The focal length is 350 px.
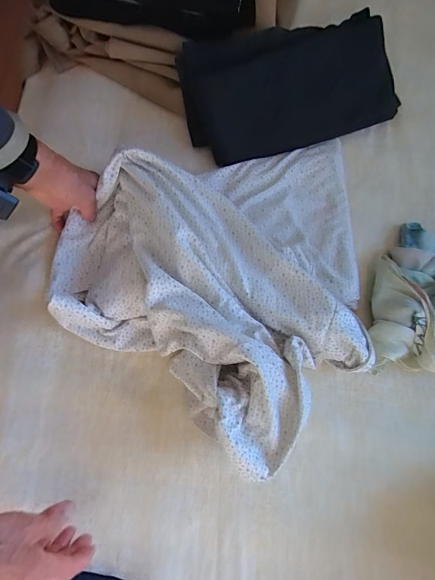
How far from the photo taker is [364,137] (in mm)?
583

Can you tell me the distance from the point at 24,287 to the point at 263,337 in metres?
0.358

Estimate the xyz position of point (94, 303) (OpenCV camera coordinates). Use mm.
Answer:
(-171, 19, 498)

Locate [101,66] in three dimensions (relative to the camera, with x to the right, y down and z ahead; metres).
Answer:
(-0.195, -0.379, 0.605)

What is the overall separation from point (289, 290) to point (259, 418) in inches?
6.83

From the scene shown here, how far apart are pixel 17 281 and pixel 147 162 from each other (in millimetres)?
260

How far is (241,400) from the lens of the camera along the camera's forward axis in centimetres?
42.5

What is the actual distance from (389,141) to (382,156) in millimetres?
42

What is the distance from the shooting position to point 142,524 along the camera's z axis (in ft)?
1.541

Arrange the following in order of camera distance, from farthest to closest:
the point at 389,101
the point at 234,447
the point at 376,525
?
the point at 389,101
the point at 376,525
the point at 234,447

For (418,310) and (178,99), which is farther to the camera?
(178,99)

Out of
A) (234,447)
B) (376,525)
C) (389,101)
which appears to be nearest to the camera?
(234,447)

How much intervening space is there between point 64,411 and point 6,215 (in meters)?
0.267

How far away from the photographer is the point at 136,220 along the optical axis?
0.504 metres

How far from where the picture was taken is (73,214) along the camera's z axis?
0.537 m

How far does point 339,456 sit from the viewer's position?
48.7 centimetres

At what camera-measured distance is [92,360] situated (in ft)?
1.665

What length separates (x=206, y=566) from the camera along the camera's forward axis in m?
0.457

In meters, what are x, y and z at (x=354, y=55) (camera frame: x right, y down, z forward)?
(0.216, -0.367, 0.552)

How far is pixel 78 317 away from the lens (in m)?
0.480

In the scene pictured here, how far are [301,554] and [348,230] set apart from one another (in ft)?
1.515

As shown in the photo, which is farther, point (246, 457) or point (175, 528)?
point (175, 528)

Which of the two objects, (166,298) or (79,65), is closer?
(166,298)
